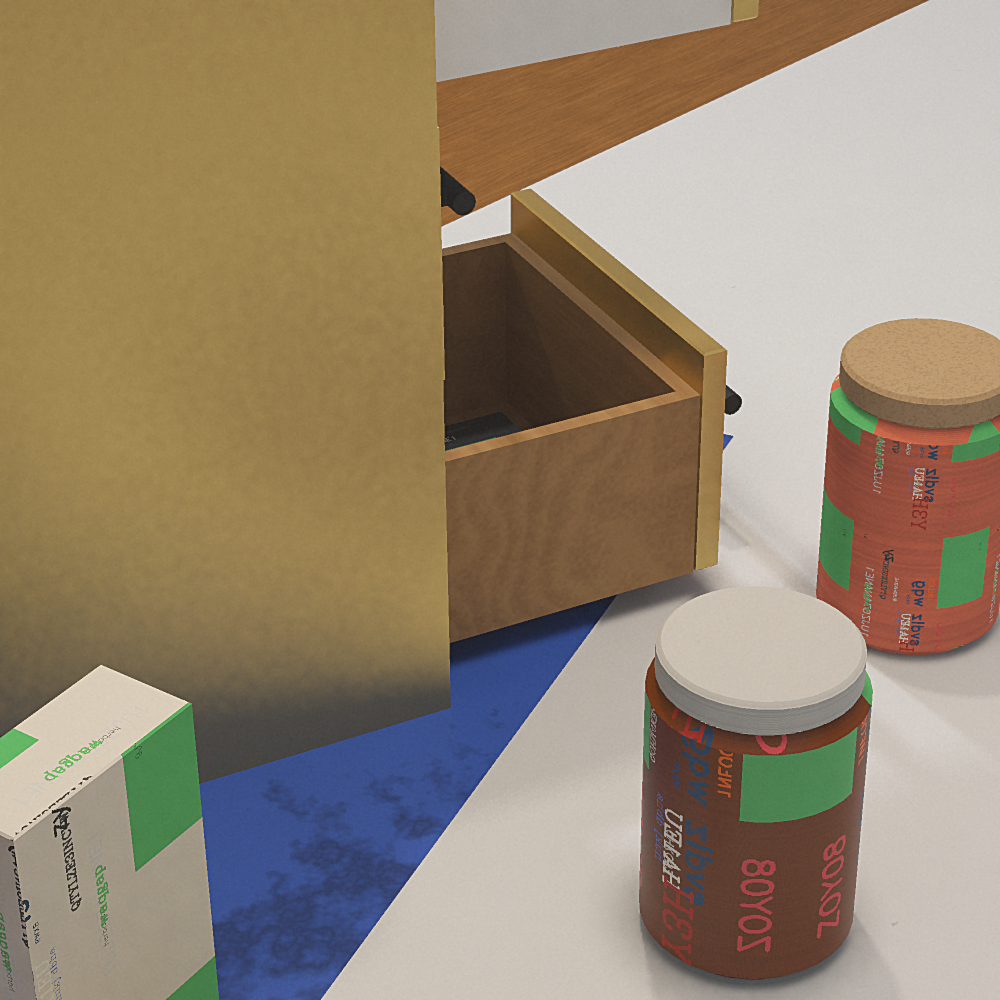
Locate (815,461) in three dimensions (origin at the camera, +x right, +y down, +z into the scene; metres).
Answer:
(0.163, -0.020, 1.282)

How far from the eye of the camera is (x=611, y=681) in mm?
1120

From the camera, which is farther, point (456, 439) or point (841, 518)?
point (456, 439)

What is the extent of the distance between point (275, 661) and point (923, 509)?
29.0cm

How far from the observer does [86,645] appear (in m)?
1.00

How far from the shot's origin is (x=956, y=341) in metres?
1.11

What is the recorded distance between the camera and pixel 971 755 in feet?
3.52

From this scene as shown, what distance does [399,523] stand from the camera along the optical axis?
1041 mm

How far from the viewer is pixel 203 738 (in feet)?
3.44

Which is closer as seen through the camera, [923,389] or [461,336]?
[923,389]

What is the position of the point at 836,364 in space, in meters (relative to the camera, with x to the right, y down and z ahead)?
(0.186, -0.075, 1.370)

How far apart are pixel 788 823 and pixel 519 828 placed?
16.0 centimetres

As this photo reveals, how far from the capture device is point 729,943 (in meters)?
0.94

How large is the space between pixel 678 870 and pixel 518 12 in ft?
1.11

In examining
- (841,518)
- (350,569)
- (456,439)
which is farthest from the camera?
(456,439)

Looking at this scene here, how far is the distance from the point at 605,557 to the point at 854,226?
1.507ft

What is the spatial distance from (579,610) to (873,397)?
0.18 meters

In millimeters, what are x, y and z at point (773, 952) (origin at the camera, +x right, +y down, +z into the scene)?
(104, 171, 940)

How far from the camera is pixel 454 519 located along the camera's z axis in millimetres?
1086

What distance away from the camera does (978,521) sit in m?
1.10

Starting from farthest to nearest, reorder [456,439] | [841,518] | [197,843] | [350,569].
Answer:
[456,439] → [841,518] → [350,569] → [197,843]

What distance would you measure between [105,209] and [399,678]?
272mm
